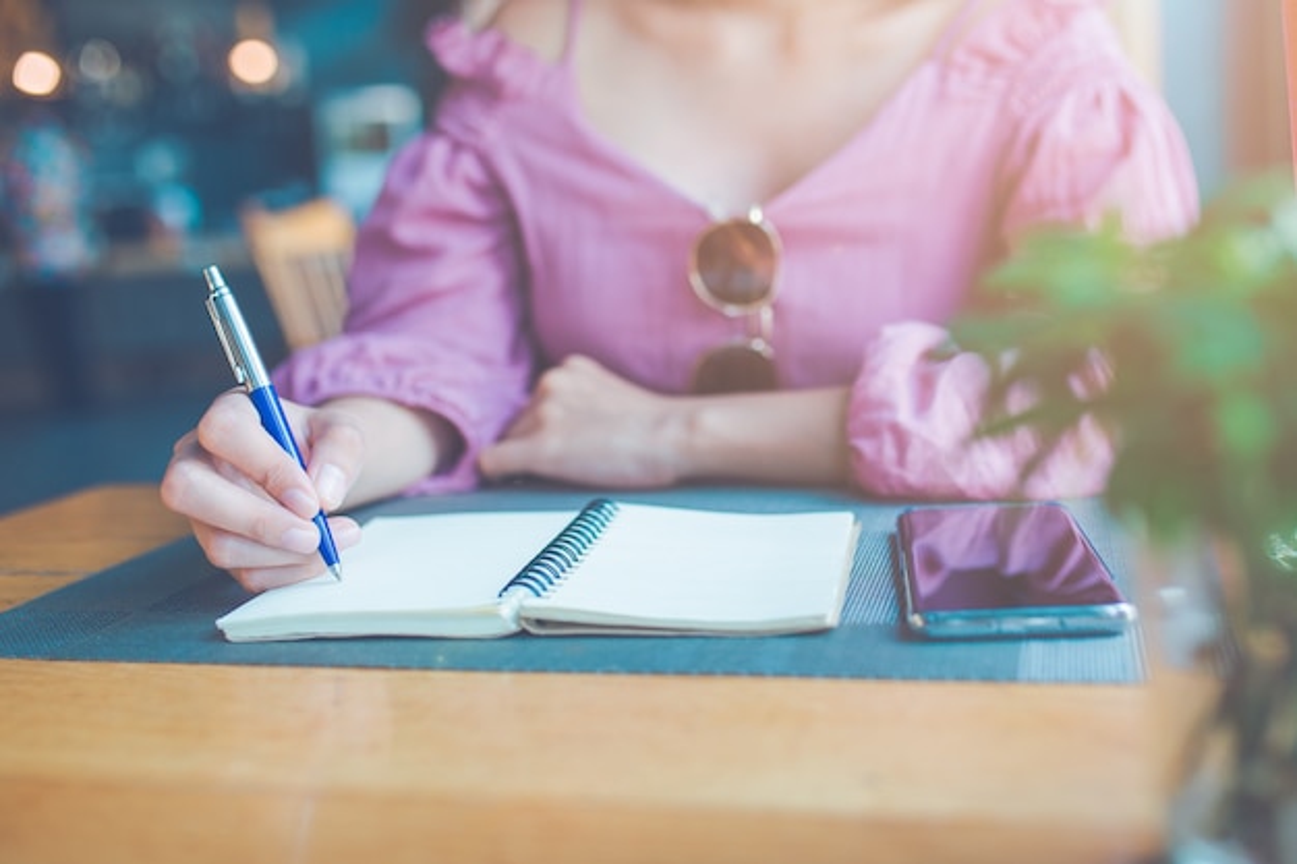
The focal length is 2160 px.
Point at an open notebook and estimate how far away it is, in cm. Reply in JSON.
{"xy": [570, 574], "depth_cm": 89.3}
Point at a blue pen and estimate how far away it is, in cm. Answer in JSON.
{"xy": [257, 388], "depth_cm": 96.2}
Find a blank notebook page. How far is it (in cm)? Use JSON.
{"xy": [709, 566], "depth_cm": 91.0}
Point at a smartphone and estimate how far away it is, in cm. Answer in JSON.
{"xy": [1003, 572], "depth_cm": 85.1}
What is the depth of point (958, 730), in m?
0.73
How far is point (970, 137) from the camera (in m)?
1.23
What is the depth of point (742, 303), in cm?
124.0
